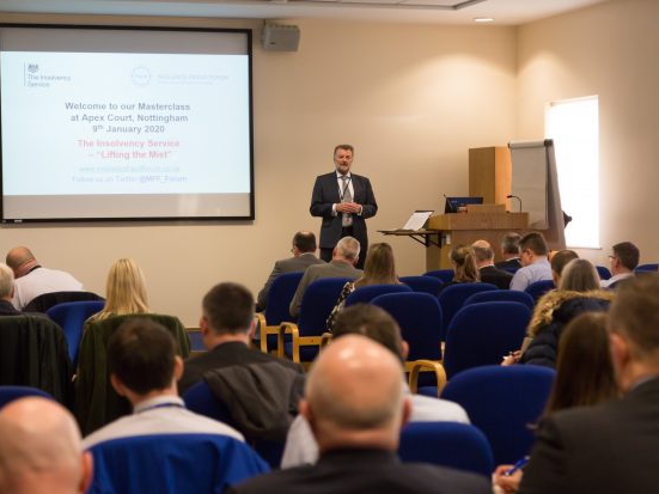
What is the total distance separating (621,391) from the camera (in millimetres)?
2384

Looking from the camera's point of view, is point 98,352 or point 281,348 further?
point 281,348

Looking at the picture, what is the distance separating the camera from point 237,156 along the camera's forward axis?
38.8 feet

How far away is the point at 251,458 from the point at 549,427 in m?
0.92

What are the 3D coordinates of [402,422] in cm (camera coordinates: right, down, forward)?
(12, 30, 182)

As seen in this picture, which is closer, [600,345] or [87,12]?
[600,345]

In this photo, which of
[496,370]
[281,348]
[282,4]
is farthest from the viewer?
[282,4]

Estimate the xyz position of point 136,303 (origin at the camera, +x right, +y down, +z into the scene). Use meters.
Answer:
(-0.93, 0.27, 5.17)

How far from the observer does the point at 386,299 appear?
19.3ft

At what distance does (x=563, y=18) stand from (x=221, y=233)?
14.7 ft

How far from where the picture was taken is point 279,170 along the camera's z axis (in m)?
12.1

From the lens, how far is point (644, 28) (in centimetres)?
1036

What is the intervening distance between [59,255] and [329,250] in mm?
3070

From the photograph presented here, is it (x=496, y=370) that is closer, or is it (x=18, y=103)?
(x=496, y=370)

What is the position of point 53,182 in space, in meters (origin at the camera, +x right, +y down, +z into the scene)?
(-2.94, -0.69, 11.35)

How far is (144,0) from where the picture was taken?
10.6 m

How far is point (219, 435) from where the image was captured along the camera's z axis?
2.68m

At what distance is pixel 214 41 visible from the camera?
38.3 feet

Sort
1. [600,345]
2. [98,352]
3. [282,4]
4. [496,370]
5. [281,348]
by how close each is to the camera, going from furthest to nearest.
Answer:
[282,4]
[281,348]
[98,352]
[496,370]
[600,345]

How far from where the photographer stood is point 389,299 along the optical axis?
5.89m

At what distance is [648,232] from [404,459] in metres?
8.34

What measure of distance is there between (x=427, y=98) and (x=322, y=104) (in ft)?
4.23

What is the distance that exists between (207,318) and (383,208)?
29.0 feet
